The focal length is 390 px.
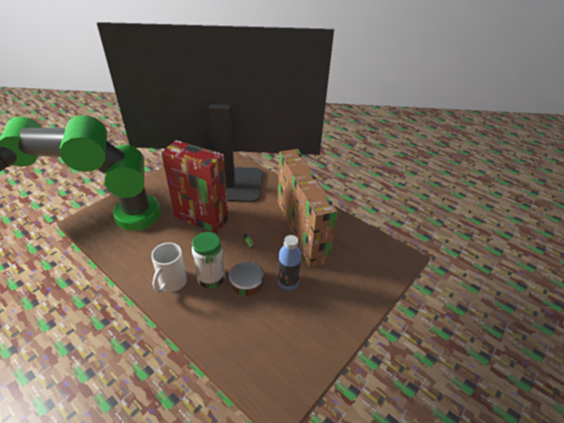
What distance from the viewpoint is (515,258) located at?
2198 mm

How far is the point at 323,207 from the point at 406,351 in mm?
1164

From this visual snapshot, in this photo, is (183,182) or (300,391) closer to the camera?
(300,391)

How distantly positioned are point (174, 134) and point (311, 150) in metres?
0.401

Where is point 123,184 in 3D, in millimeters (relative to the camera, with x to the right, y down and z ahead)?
(-402, -68, 978)

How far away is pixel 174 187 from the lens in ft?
3.387

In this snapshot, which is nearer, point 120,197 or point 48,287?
point 120,197

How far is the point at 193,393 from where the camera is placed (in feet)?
5.194

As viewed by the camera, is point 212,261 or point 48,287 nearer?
point 212,261

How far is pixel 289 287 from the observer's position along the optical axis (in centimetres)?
93.8

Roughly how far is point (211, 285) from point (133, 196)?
1.079ft

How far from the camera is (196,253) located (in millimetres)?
861

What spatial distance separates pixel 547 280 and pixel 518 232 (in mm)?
359

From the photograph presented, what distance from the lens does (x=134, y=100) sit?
1.051 m

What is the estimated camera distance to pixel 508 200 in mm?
2574

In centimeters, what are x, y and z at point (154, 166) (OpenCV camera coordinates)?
(-90.4, -32.1, 273.5)

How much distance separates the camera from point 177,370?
5.417 ft
